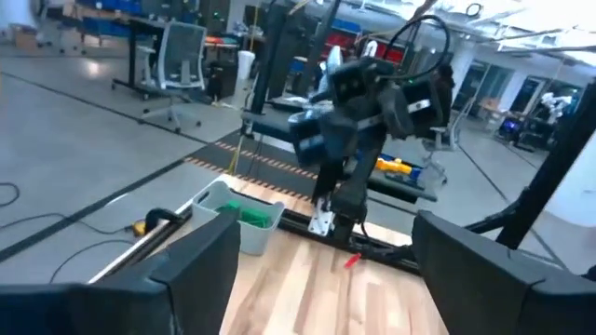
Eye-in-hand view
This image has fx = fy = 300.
farther from camera: pixel (96,179) than pixel (91,231)? Reply YES or NO.
Answer: YES
farther from camera: pixel (159,195) than pixel (476,46)? Reply YES or NO.
Answer: NO
farther from camera: pixel (169,201) than pixel (580,74)? Reply YES or NO.
Answer: NO
Distance from camera to pixel (131,222): does it exceed 1 m? Reply YES or NO.
Answer: YES
